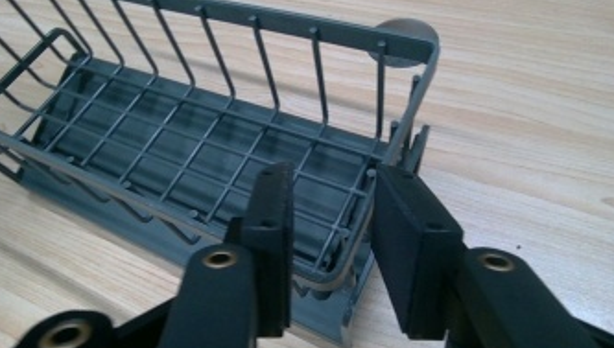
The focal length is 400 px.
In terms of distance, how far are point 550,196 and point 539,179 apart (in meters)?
0.011

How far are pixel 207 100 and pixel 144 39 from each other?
4.83 inches

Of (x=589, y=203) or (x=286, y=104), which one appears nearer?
(x=589, y=203)

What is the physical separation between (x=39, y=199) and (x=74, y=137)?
0.049 metres

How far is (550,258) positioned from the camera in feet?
0.639

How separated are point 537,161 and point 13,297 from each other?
30.6 centimetres

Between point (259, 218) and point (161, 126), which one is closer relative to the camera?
point (259, 218)

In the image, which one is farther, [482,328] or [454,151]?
[454,151]

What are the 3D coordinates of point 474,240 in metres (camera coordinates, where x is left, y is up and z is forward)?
(-0.085, -0.034, 0.204)

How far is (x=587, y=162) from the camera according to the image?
0.218 m

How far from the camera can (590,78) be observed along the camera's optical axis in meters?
0.246

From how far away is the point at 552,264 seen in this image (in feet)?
0.634

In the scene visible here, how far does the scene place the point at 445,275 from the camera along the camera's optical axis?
75 millimetres

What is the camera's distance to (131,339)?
2.40 inches

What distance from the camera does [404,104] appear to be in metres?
0.259

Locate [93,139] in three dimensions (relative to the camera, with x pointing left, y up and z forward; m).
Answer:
(0.134, 0.022, 0.249)

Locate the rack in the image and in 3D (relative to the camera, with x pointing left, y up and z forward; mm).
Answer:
(188, 120), at (72, 33, 246)

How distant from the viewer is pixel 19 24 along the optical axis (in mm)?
367
